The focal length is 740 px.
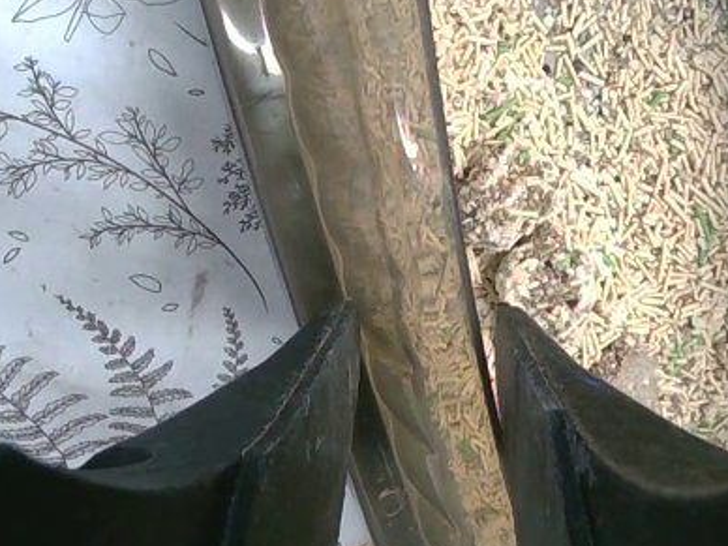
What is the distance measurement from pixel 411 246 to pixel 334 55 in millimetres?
33

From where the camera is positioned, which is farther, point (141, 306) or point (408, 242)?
point (141, 306)

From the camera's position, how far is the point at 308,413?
0.307 feet

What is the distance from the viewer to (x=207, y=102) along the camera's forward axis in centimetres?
19.9

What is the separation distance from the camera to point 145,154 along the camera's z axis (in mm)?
199

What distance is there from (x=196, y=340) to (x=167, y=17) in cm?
8.8

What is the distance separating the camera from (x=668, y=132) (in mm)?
213

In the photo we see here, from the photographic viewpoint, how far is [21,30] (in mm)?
187

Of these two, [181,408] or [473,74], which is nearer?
[473,74]

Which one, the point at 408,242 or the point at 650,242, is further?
the point at 650,242

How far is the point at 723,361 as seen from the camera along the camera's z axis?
0.242 meters

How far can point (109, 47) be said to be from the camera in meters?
0.192

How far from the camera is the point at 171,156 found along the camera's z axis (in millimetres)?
200

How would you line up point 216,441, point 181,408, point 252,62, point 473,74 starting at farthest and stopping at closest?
point 181,408
point 473,74
point 252,62
point 216,441

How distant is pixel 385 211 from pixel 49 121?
11.5cm

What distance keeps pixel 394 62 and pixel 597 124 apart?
118 mm

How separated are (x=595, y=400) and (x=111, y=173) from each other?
0.149m

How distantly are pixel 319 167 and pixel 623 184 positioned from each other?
0.127 metres

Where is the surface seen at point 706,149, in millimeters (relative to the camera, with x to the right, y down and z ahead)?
(106, -38, 218)

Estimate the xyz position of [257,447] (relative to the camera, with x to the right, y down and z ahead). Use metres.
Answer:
(-0.011, 0.018, 0.079)

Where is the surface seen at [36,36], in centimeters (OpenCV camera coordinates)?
(-8.2, -5.9, 18.8)

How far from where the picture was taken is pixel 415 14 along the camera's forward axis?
10.8 cm

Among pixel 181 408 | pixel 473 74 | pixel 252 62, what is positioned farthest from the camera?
pixel 181 408
